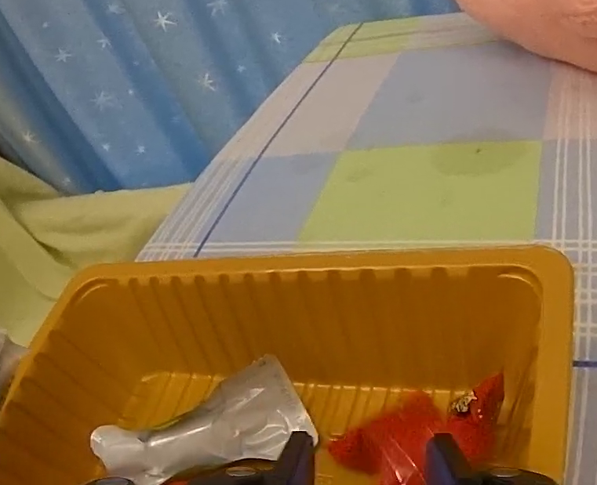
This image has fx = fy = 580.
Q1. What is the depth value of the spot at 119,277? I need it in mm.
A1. 317 mm

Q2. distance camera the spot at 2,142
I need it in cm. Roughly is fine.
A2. 113 cm

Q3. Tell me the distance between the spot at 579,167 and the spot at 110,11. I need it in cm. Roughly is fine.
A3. 83 cm

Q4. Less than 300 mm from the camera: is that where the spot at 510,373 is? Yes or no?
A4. yes

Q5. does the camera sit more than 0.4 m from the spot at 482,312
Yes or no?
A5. no

